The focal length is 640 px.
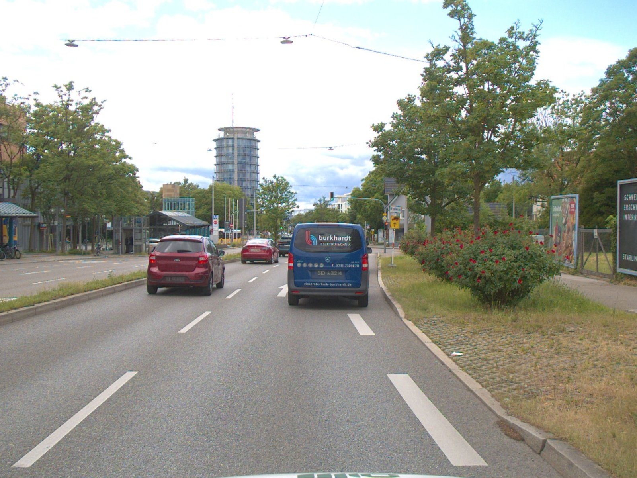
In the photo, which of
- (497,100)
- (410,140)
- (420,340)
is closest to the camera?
(420,340)

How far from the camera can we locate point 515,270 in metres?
12.6

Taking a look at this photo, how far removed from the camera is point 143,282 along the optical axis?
64.7ft

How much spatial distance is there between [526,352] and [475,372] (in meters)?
1.46

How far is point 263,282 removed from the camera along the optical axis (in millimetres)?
22791

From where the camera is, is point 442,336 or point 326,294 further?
point 326,294

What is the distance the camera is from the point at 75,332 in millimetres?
10284

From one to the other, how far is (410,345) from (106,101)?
167 ft

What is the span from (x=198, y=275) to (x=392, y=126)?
61.0 ft

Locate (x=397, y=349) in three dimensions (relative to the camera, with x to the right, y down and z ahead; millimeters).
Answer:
(1123, 1496, 9153)

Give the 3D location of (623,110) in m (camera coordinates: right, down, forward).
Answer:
(23.46, -9.38, 49.52)

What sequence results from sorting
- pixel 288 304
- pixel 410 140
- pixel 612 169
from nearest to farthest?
pixel 288 304
pixel 410 140
pixel 612 169

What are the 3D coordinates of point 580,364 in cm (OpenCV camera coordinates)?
(310, 141, 761)

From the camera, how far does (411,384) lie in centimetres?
704

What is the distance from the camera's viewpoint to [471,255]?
13.1 m

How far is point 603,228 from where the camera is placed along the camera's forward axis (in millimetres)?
22488

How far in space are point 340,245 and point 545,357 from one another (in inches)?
249

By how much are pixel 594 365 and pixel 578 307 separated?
564 centimetres

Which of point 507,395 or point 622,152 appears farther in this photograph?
point 622,152

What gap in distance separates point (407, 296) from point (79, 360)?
31.4ft

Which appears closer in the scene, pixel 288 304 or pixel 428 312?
pixel 428 312

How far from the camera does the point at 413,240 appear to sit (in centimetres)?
3578

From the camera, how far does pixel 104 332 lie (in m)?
10.5
